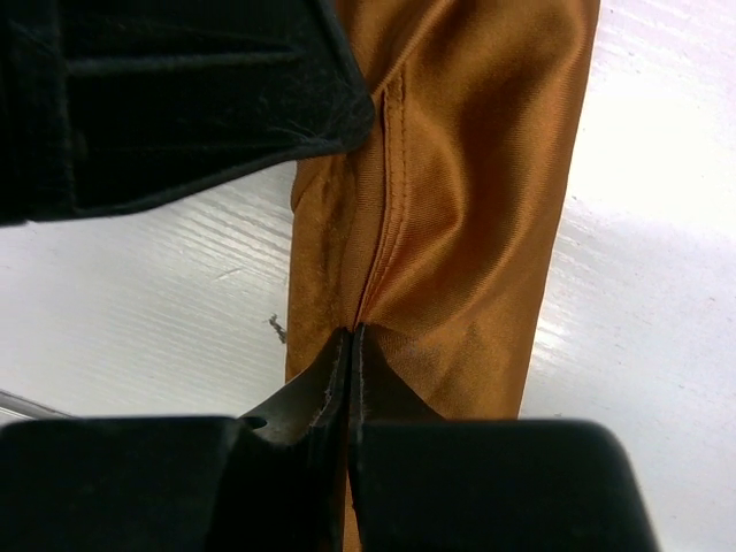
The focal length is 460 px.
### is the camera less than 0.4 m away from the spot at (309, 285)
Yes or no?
yes

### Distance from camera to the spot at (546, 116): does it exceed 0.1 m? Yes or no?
yes

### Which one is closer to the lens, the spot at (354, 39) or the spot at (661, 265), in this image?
spot at (354, 39)

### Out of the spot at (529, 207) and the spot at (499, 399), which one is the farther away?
spot at (499, 399)

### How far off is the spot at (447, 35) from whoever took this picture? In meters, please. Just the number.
0.136

